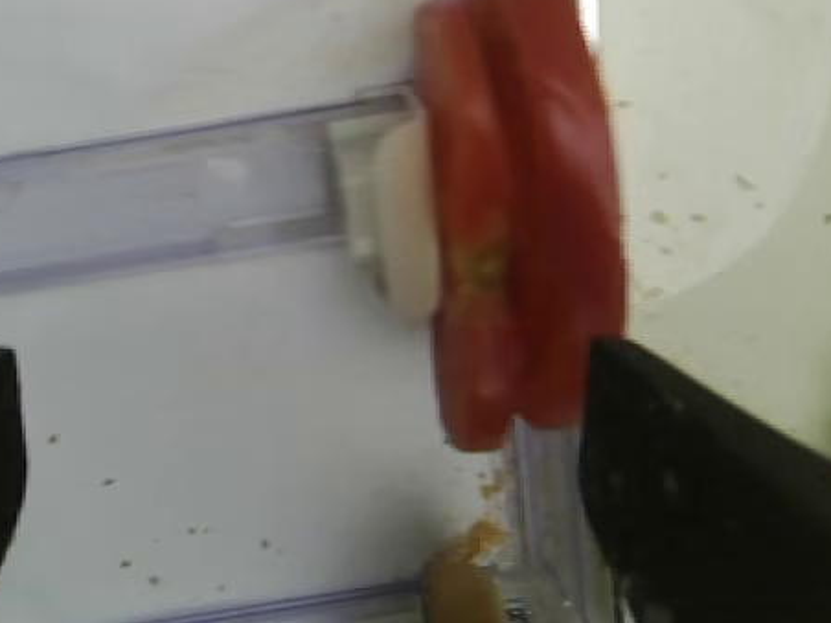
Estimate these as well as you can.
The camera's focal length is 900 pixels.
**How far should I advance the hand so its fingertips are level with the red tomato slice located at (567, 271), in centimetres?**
Approximately 4 cm

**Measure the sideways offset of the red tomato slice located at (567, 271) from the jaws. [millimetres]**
48 mm to the right

